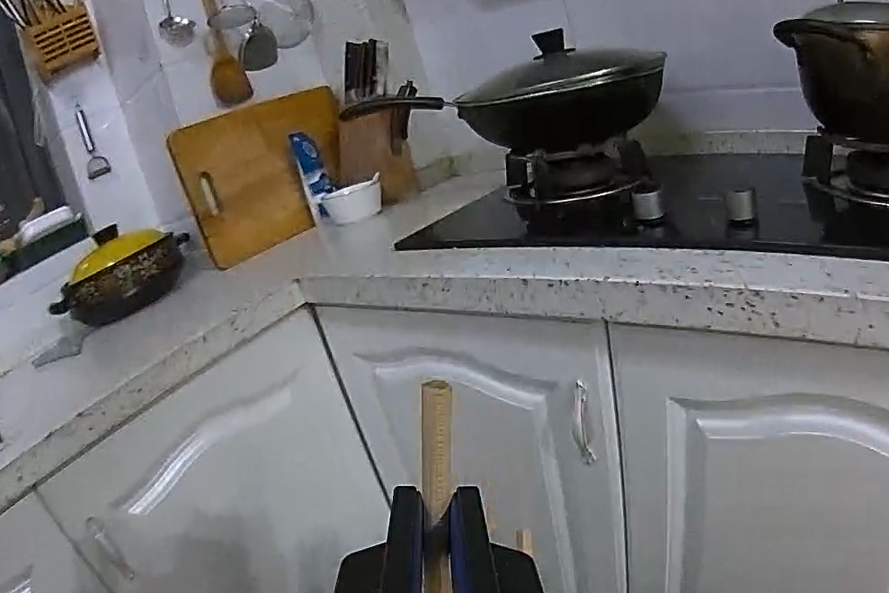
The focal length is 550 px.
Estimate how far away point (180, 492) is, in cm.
66.9
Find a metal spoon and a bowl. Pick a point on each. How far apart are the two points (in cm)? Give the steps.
Metal spoon: pixel (181, 31), depth ≈ 82.8 cm
Bowl: pixel (355, 202), depth ≈ 97.0 cm
Offset in the image plane ≈ 46.6 cm
Depth offset = 97.0 - 82.8 = 14.2 cm
Distance = √(offset in the image plane² + depth offset²) = √(46.6² + 14.2²) = 48.7 cm
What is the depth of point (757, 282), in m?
0.375
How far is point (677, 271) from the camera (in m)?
0.428
